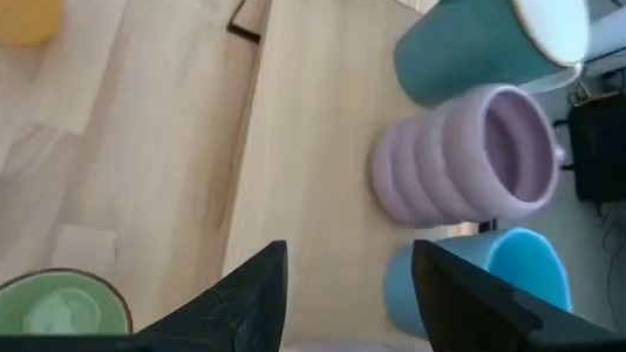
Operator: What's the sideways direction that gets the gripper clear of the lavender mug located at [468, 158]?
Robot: Left.
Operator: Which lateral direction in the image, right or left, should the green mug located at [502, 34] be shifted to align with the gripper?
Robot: Left.
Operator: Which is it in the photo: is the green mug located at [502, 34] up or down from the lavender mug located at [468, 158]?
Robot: Up.
